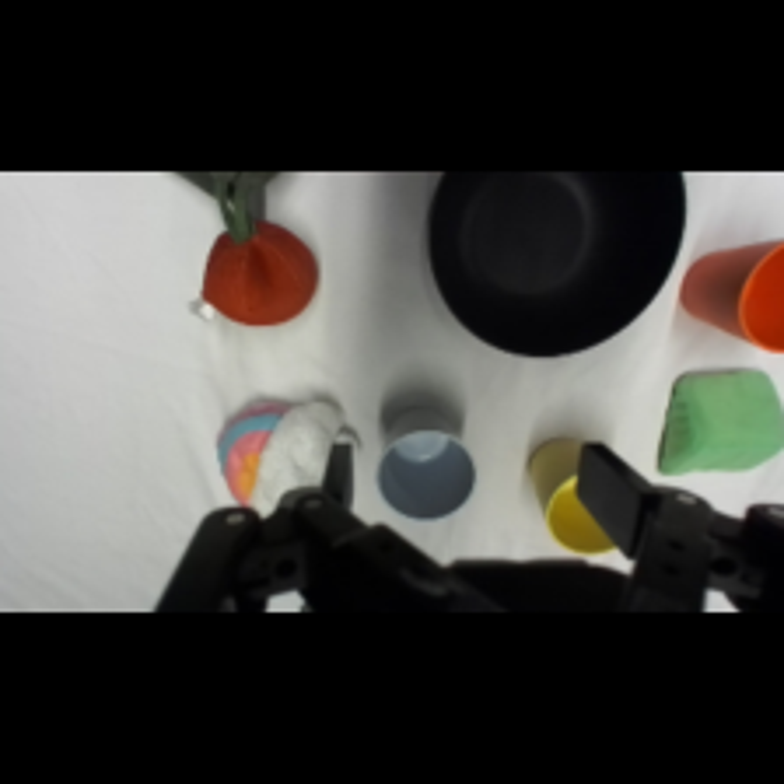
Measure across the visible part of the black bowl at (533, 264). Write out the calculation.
Physical span ≈ 16.7 cm
Edge pixels: (435, 264), (673, 264)
Apparent span = 673 - 435 = 238 px
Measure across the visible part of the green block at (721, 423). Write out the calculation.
Physical span ≈ 8.8 cm
Edge pixels: (719, 377), (724, 471)
Apparent span = sqrt((724 - 719)^2 + (471 - 377)^2) = 94 px
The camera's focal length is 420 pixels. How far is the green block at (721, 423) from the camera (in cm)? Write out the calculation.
Depth = focal length * physical span / apparent span = 420 * 8.8 / 94 = 39.3 cm
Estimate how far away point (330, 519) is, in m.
0.099
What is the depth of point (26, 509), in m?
0.444
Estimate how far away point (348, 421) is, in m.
0.408
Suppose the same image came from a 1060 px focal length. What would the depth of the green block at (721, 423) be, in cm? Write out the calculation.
Depth = focal length * physical span / apparent span = 1060 * 8.8 / 94 = 99.2 cm
